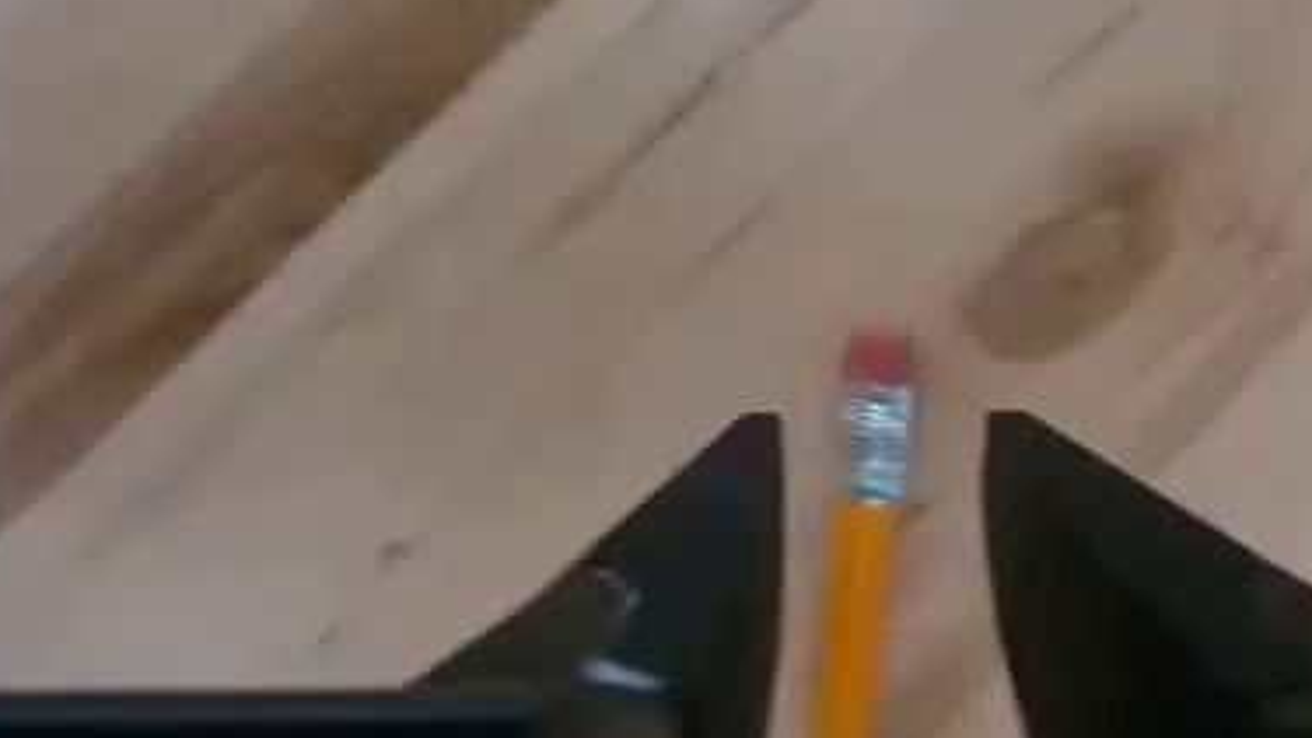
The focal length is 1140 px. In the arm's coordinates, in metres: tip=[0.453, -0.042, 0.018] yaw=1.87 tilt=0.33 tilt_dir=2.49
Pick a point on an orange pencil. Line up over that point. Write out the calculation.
Orange pencil: pixel (876, 372)
Where the gripper would land: (824, 400)
Gap right in the picture ≈ 0.006 m
Gap up in the picture ≈ 0.003 m
Picture right, in the arm's axes = (cos(yaw), sin(yaw)) = (cos(1.87), sin(1.87)) = (-0.295, 0.956)
Picture up, in the arm's axes = (-sin(yaw), cos(yaw)) = (-0.956, -0.295)
Move = gap right · picture right + gap up · picture up = 0.006 · (-0.295, 0.956) + 0.003 · (-0.956, -0.295) = (-0.005, 0.005) m
New position = tip + move = (0.453, -0.042) + (-0.005, 0.005) = (0.448, -0.037) m
Distance to move = √((-0.005)² + 0.005²) = 0.007 m
Already lined up (within 0.02 m)? 0.007 < 0.02, so yes
